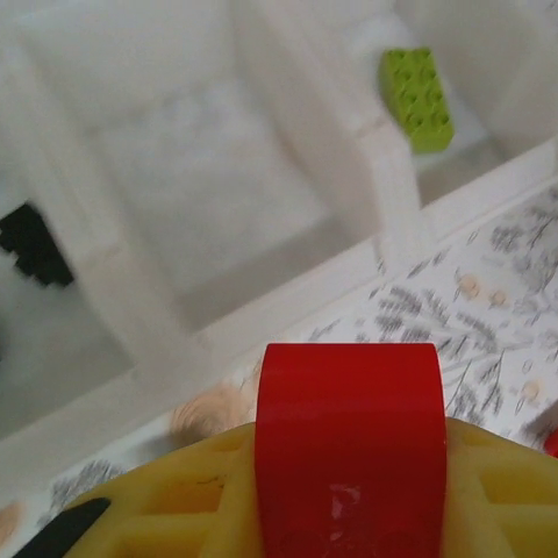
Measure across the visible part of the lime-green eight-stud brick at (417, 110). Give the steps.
Actual size ≈ 6.7 cm
Edge pixels: (400, 49), (429, 152)
Apparent size = √((429 − 400)² + (152 − 49)²) = 107 px
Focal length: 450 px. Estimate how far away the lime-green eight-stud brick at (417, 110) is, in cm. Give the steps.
Distance = focal length × actual size / apparent size = 450 × 6.7 / 107 = 28.2 cm
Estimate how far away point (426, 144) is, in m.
0.275
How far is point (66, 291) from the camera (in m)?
0.237
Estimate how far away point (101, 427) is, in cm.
19.1
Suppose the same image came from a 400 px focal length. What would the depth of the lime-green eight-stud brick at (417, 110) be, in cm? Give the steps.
Distance = focal length × actual size / apparent size = 400 × 6.7 / 107 = 25.0 cm
